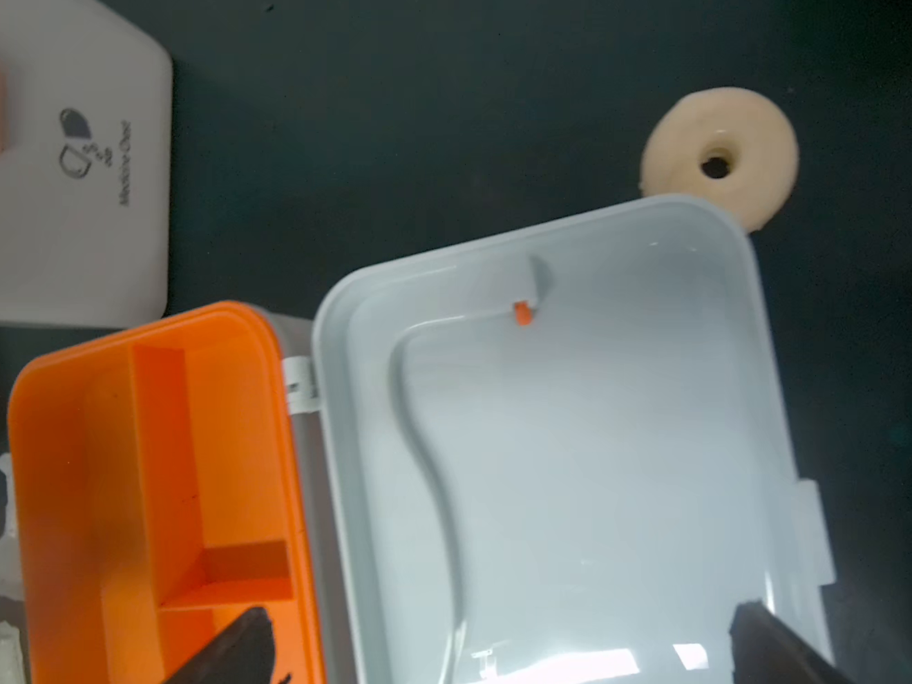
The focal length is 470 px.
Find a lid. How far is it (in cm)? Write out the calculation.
Position in the image: (571, 493)
Edge pixels: (341, 545), (803, 481)
Size in pixels = √((803 - 341)² + (545 - 481)²) = 466 px
Real size ≈ 16.2 cm
Distance = focal length · real size / size in pixels = 470 · 16.2 / 466 = 16.3 cm
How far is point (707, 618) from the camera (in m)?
0.167
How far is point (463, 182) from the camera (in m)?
0.293
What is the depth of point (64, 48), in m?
0.287
